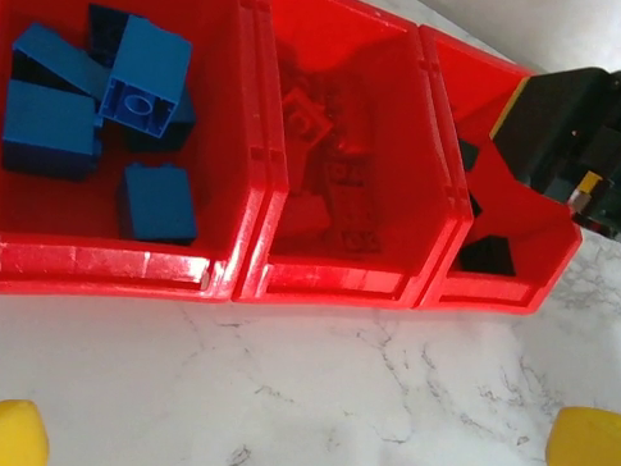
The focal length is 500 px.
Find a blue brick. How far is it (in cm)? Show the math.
Pixel: (50, 138)
Edges: (45, 174), (58, 91)
Size in pixels = √((58 - 45)² + (174 - 91)²) = 84 px
Actual size ≈ 4.1 cm
Distance from the camera = focal length · actual size / size in pixels = 500 · 4.1 / 84 = 24.4 cm
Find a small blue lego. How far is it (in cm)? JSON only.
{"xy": [106, 21], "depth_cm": 27.2}
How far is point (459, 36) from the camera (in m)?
0.49
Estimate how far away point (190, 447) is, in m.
0.25
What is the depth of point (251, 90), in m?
0.24
